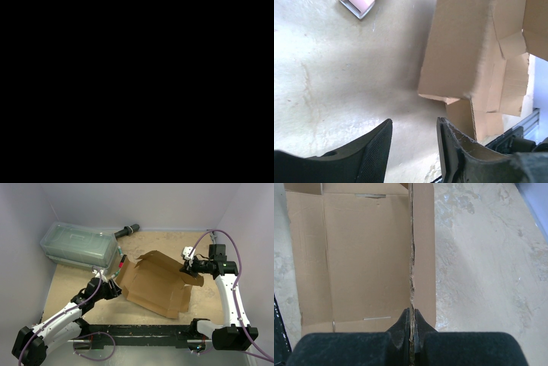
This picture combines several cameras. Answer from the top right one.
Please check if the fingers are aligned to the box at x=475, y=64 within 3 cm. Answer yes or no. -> no
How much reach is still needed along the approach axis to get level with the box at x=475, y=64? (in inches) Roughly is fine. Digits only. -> 2
